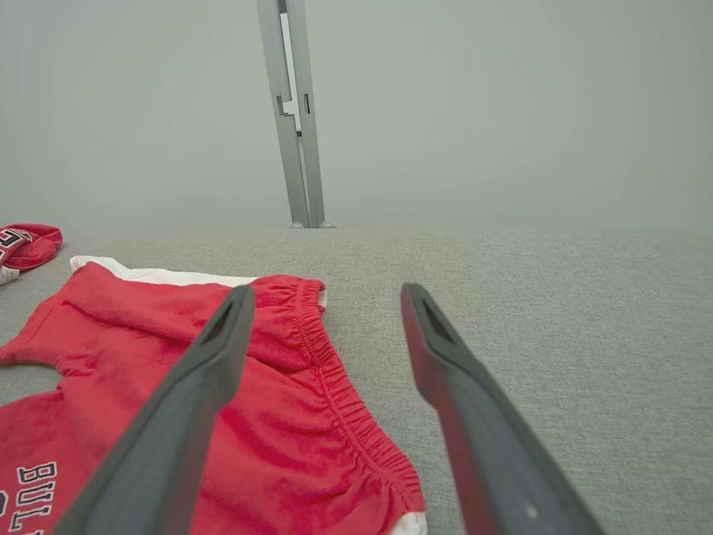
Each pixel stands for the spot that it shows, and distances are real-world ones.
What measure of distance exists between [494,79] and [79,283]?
0.683m

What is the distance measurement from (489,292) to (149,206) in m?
0.796

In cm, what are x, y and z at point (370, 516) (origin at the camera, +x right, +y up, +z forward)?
(0.6, -10.7, 15.9)

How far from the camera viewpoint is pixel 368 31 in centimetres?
62.1

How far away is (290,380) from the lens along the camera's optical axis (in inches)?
8.88

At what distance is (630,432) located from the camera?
0.218 meters

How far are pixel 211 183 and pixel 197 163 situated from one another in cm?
5.1

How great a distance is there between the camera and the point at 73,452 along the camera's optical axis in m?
0.203

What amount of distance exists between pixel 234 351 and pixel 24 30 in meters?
0.981

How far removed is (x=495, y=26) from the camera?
23.91 inches

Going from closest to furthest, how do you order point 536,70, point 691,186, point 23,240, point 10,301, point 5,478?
point 5,478
point 10,301
point 23,240
point 536,70
point 691,186

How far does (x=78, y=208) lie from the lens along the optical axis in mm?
836

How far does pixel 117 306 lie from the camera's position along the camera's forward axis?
277mm

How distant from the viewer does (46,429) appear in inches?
8.23

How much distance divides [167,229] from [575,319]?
83.8cm

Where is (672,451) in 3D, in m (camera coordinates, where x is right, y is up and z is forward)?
(0.168, -0.098, 0.208)

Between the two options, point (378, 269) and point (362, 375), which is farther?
point (378, 269)

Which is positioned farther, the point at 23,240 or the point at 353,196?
the point at 353,196

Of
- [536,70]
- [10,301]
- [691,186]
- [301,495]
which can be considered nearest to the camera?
[301,495]

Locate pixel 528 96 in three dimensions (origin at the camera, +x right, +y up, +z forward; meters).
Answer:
(0.292, 0.293, 0.656)

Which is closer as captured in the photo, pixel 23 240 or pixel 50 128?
pixel 23 240

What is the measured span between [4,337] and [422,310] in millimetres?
401

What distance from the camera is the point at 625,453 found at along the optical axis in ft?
0.681
